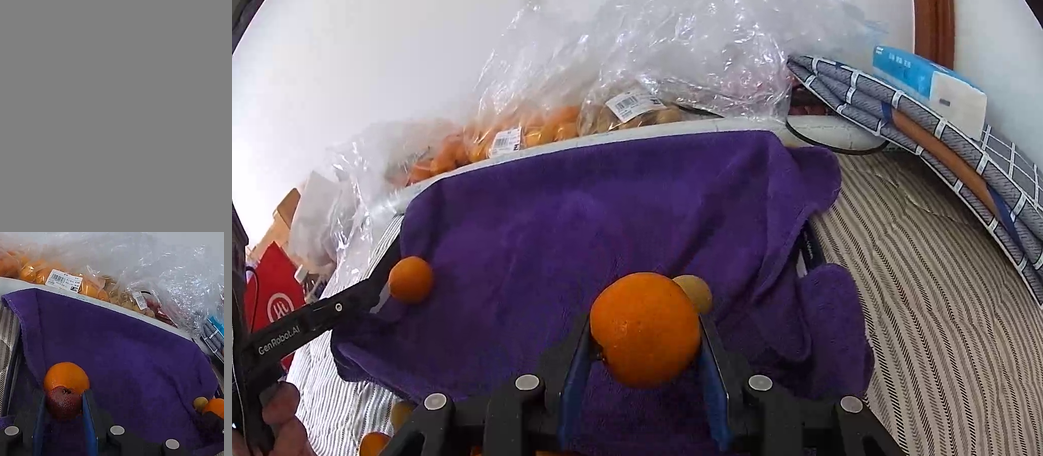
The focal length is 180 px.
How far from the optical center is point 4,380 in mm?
144

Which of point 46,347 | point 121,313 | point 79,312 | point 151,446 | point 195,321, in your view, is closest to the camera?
point 151,446

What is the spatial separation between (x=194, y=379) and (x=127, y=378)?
155 mm

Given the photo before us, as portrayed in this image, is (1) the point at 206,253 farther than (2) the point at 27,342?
Yes

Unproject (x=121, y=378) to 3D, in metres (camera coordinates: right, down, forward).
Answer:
(0.013, 0.042, 0.220)

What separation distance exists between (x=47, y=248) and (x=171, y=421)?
342 mm

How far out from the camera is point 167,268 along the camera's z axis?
0.385 meters

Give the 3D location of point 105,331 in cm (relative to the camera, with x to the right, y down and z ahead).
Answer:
(-0.9, -1.7, 26.0)

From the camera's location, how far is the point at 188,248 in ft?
1.153

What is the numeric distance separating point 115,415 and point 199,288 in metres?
0.330

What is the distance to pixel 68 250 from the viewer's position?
31.0 centimetres

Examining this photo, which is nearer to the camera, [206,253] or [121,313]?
[121,313]

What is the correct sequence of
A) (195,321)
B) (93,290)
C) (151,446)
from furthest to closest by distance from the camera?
(195,321), (93,290), (151,446)

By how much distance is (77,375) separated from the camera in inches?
5.84

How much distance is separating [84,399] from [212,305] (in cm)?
37.5

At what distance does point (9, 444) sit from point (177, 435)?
201 mm

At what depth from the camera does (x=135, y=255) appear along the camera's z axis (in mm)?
365

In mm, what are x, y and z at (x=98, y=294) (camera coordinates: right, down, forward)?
(-21, -85, 309)

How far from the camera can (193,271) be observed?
35.7 centimetres

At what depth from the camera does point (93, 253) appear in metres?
0.334

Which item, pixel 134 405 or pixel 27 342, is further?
pixel 134 405

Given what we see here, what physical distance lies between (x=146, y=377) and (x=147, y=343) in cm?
7.1

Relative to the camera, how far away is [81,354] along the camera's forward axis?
0.213 m
